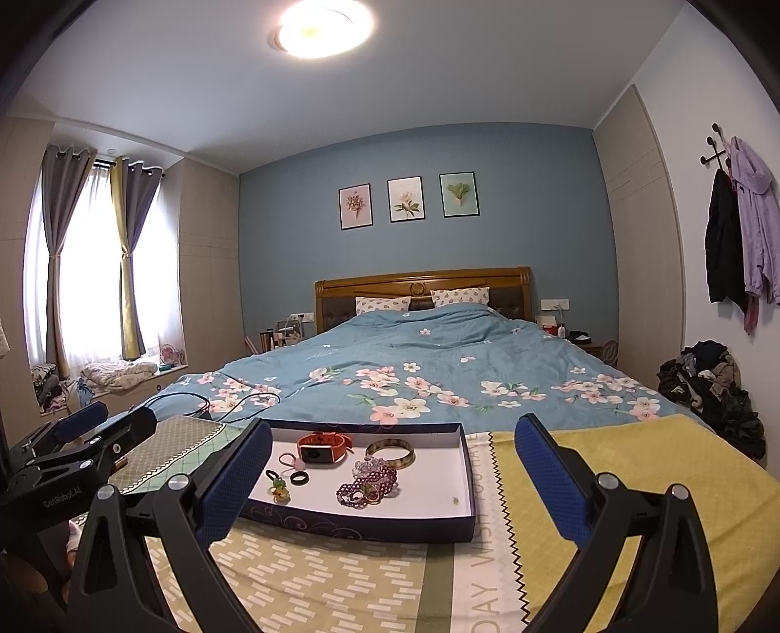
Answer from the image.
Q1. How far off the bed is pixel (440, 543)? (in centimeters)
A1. 0.0 cm

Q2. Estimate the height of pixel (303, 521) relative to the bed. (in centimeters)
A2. 1.6 cm

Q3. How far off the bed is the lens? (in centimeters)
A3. 20.9 cm

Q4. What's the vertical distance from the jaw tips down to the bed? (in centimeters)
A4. 15.2 cm

